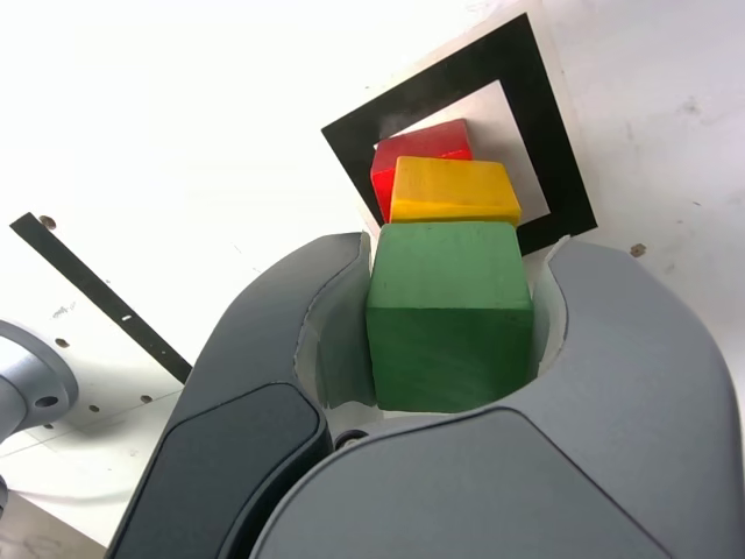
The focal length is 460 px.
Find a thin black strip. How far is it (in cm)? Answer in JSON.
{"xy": [27, 226], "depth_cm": 25.9}
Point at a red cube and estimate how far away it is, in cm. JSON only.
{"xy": [444, 140], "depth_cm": 18.6}
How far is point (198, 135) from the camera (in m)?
0.218
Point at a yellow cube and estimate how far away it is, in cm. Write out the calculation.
Position in the image: (433, 189)
Edges: (394, 189), (514, 192)
Apparent size = √((514 − 394)² + (192 − 189)²) = 120 px
Physical size ≈ 3.8 cm
Depth = focal length × physical size / apparent size = 460 × 3.8 / 120 = 14.6 cm
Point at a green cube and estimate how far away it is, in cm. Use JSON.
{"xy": [454, 338], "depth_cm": 10.5}
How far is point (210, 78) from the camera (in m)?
0.202
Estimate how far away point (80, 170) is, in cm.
23.5
